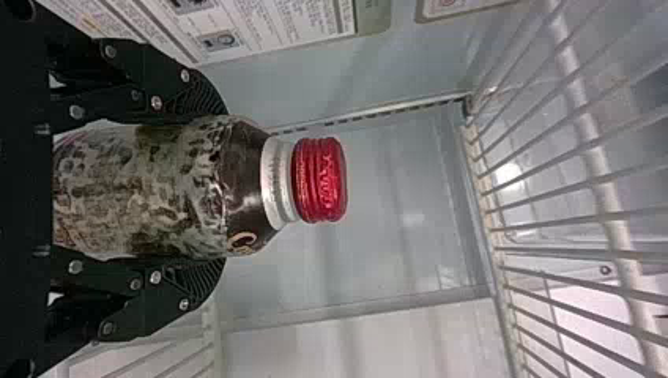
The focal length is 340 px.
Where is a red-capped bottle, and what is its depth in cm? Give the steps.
Pixel: (191, 191)
Edges: (199, 120), (201, 257)
Span in pixels = √((201 − 199)² + (257 − 120)²) = 137 px
True span ≈ 5.7 cm
Distance = focal length × true span / span in pixels = 340 × 5.7 / 137 = 14.1 cm
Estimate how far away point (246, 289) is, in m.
0.356
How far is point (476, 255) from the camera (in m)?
0.335
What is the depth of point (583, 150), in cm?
16.2
